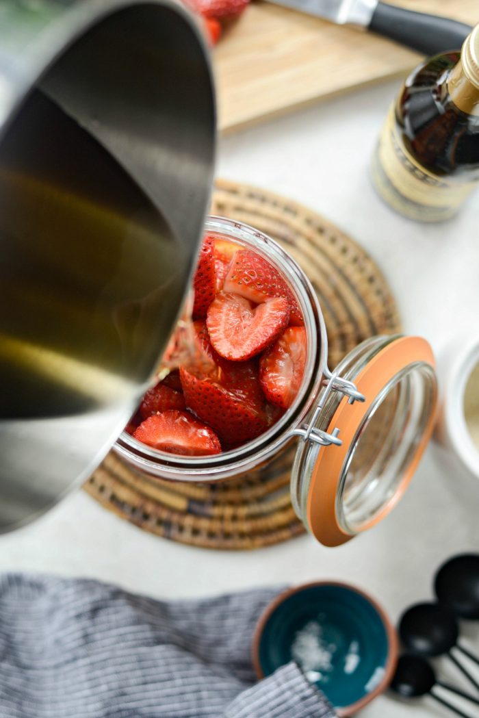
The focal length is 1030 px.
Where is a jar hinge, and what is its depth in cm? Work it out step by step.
Location: (330, 387)
Edges: (313, 441), (345, 379)
Size in the image = sqrt((345 - 313)**2 + (441 - 379)**2) = 70 px
True size ~ 3.1 cm
Depth = focal length * true size / size in the image = 1030 * 3.1 / 70 = 45.6 cm
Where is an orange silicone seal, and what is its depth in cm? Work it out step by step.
Location: (347, 433)
Edges: (317, 539), (409, 337)
Size in the image = sqrt((409 - 317)**2 + (539 - 337)**2) = 222 px
True size ~ 10.0 cm
Depth = focal length * true size / size in the image = 1030 * 10.0 / 222 = 46.4 cm
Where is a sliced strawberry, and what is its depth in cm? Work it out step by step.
Location: (178, 434)
Edges: (139, 426), (220, 444)
Size in the image = sqrt((220 - 139)**2 + (444 - 426)**2) = 83 px
True size ~ 3.8 cm
Depth = focal length * true size / size in the image = 1030 * 3.8 / 83 = 47.2 cm
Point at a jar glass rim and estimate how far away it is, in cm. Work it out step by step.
Location: (300, 403)
Edges: (202, 478), (295, 263)
Size in the image = sqrt((295 - 202)**2 + (478 - 263)**2) = 234 px
True size ~ 10.7 cm
Depth = focal length * true size / size in the image = 1030 * 10.7 / 234 = 47.1 cm
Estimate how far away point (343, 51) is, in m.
0.581
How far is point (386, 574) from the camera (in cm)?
58.4
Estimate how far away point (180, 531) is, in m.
0.565
